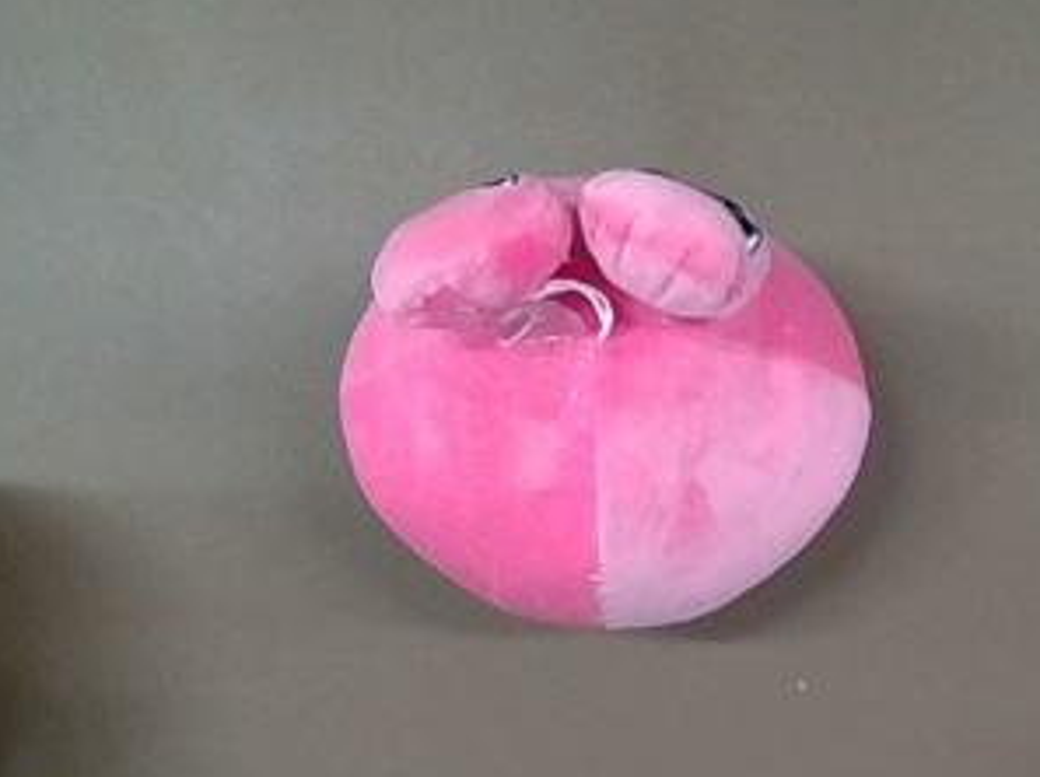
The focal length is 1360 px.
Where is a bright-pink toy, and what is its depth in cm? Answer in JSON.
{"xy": [600, 386], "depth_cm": 41.8}
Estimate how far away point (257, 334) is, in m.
0.57
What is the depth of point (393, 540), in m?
0.58
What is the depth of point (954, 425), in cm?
55.6
